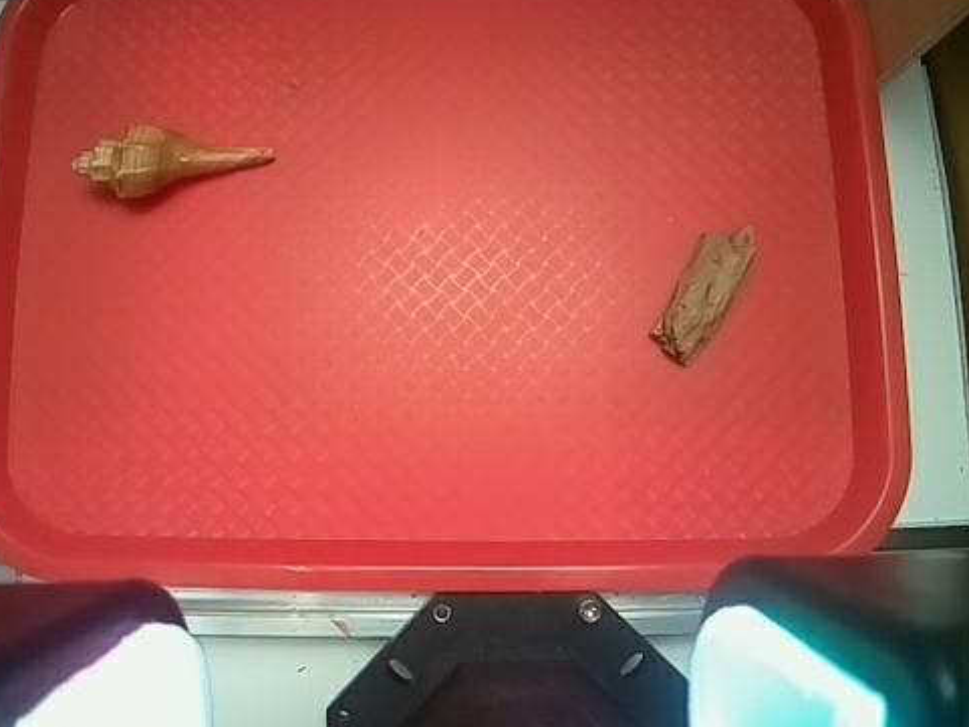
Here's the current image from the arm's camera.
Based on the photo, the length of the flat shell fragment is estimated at 6.4 centimeters.
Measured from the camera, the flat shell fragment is 28.7 centimeters away.
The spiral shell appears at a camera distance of 29.0 centimeters.
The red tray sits 27.6 centimeters from the camera.
